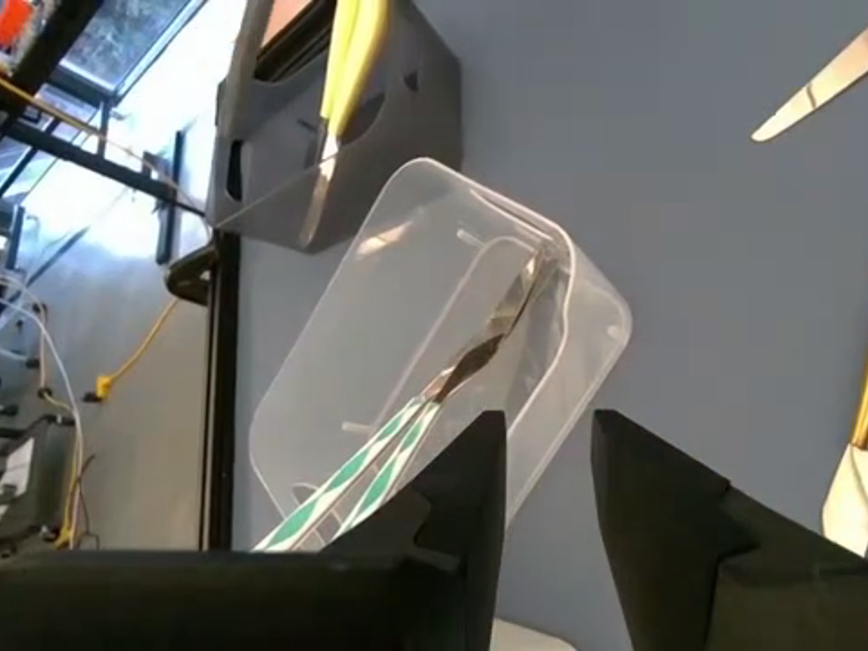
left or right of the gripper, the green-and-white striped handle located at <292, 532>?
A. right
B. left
B
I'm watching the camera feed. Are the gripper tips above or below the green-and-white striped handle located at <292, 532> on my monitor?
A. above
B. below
A
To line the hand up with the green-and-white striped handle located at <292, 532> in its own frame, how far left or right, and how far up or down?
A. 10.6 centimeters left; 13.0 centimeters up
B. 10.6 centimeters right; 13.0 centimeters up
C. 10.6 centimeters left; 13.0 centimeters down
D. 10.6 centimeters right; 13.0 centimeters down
C
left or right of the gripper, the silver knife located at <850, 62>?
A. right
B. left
A
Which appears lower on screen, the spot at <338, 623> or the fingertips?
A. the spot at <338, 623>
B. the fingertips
A
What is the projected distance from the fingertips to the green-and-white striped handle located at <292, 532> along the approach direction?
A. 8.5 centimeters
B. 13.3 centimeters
B
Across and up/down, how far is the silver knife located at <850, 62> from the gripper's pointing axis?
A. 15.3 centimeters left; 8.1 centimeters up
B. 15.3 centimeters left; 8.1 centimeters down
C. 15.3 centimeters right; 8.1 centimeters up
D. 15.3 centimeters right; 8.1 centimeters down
C
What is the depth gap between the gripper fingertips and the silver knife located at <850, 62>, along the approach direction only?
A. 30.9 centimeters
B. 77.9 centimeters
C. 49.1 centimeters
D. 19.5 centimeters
D
